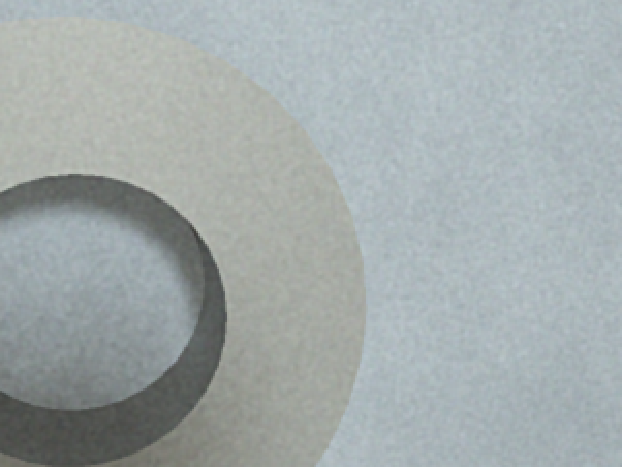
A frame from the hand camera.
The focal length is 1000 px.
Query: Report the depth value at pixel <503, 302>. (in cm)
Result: 13.9
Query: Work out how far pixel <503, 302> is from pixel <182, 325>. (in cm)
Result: 4.4
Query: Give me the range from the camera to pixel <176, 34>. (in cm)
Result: 12.3
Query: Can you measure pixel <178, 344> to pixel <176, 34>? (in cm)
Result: 3.9
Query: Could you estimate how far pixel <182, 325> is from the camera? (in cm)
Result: 12.9
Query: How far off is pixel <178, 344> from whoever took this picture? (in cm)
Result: 12.9
